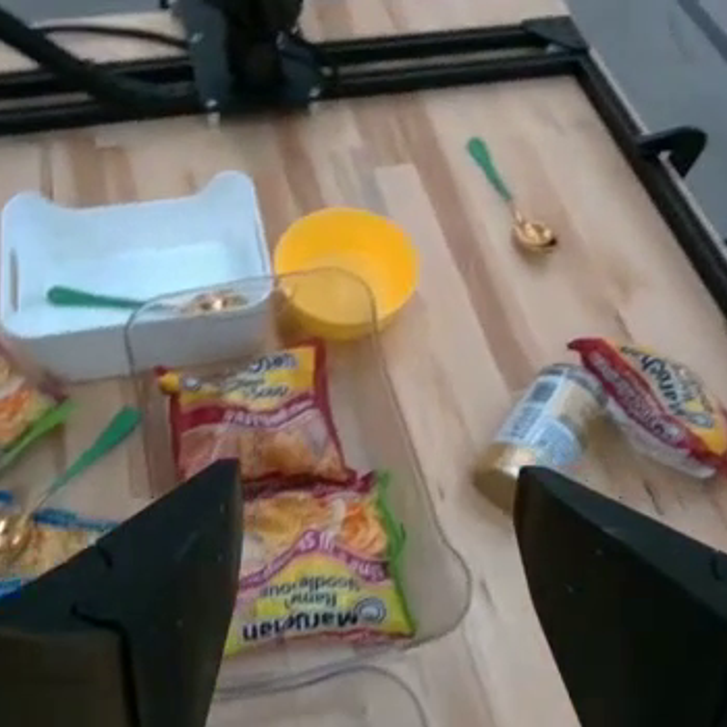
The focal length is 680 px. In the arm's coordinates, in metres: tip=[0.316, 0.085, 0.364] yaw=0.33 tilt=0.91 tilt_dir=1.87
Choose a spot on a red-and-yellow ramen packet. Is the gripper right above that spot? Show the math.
Red-and-yellow ramen packet: at (248, 414)
Spot straight below the gripper: (310, 713)
Gap right in the picture ~ -0.047 m
Gap up in the picture ~ 0.177 m
Picture right, in the arm's axes = (cos(yaw), sin(yaw)) = (cos(0.33), sin(0.33)) = (0.946, 0.324)
Picture up, in the arm's axes = (-sin(yaw), cos(yaw)) = (-0.324, 0.946)
Move = gap right * picture right + gap up * picture up = -0.047 * (0.946, 0.324) + 0.177 * (-0.324, 0.946) = (-0.102, 0.152) m
Target = tip + move = (0.316, 0.085) + (-0.102, 0.152) = (0.214, 0.237) m
Length of the move = sqrt((-0.102)**2 + 0.152**2) = 0.183 m
Lined up (within 0.02 m)? 0.183 >= 0.02, so no
